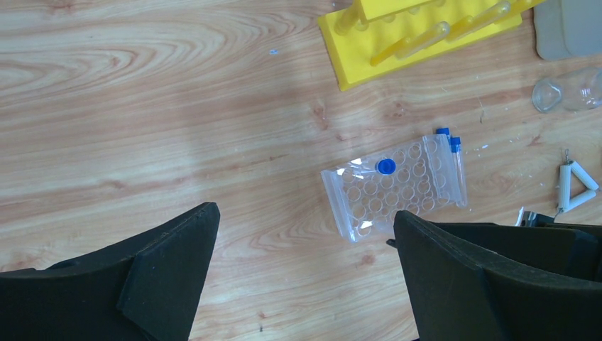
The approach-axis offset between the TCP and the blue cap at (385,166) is 8.7 centimetres.
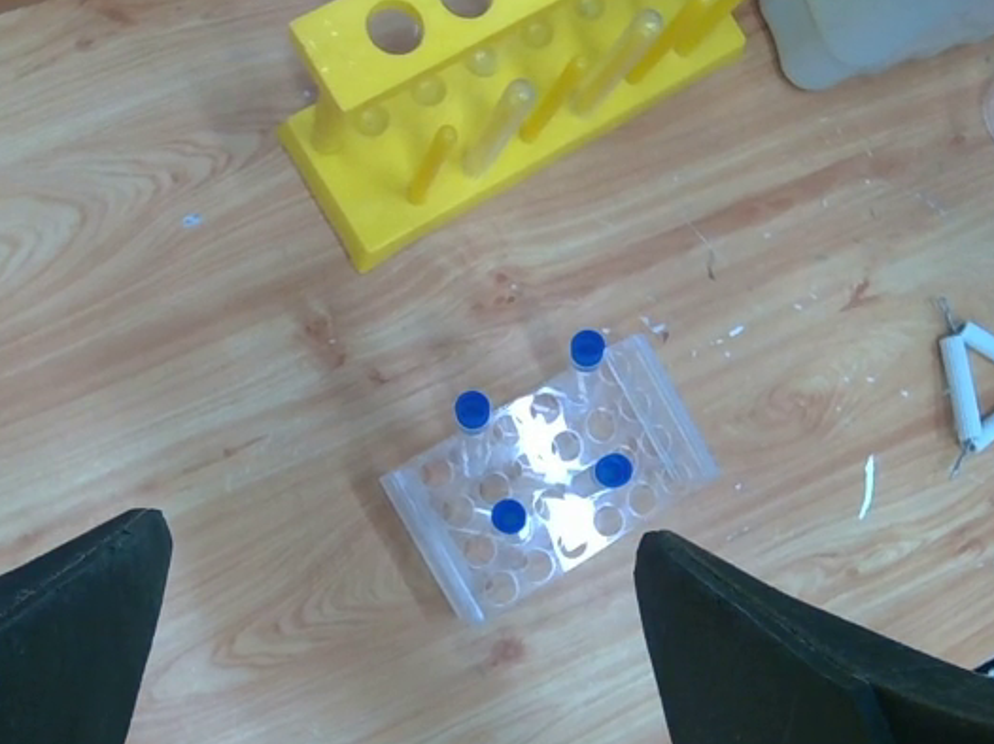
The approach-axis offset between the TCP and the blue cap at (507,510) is 9.3 centimetres.
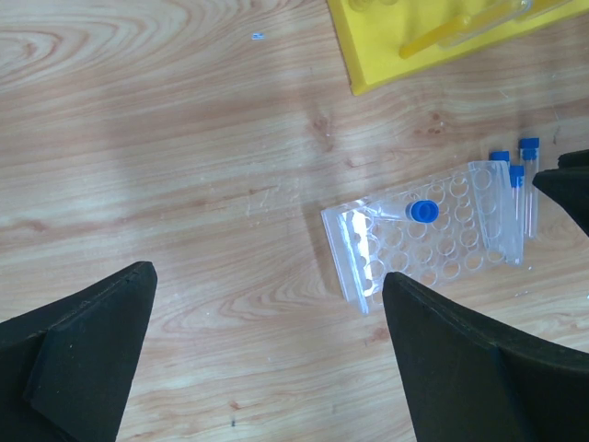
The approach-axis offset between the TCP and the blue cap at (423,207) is 7.1 centimetres.
